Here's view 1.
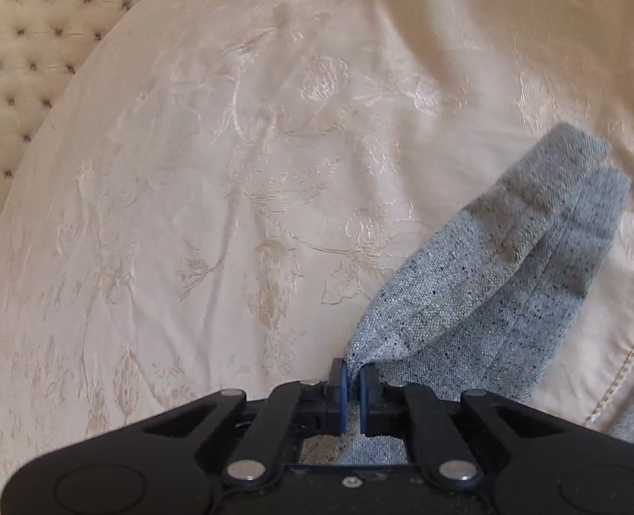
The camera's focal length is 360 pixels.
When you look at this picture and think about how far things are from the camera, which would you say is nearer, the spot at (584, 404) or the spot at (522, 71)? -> The spot at (584, 404).
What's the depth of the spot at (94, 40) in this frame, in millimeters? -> Approx. 1077 mm.
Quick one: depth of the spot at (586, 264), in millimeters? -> Approx. 138 mm.
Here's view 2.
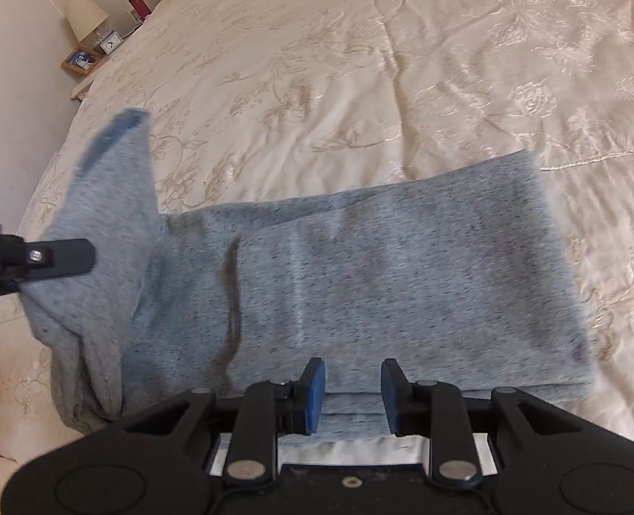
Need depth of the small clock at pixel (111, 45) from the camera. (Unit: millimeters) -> Approx. 1463 mm.
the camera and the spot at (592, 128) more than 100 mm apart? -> Yep.
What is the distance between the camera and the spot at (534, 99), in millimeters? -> Approx. 288 mm.
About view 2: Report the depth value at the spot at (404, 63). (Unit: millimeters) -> Approx. 371 mm.
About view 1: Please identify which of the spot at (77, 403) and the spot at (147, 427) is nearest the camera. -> The spot at (147, 427).
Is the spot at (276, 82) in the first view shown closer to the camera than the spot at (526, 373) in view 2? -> Nope.
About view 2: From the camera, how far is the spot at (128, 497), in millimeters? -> Approx. 43 mm.
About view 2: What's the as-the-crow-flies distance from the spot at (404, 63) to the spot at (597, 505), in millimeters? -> Approx. 435 mm.
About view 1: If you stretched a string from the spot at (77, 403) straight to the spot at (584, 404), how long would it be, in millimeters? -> Approx. 510 mm.
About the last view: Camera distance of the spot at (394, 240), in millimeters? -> Approx. 267 mm.
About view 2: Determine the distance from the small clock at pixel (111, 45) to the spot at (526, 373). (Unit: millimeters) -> Approx. 2183 mm.
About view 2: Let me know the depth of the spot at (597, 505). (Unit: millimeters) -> Approx. 33 mm.
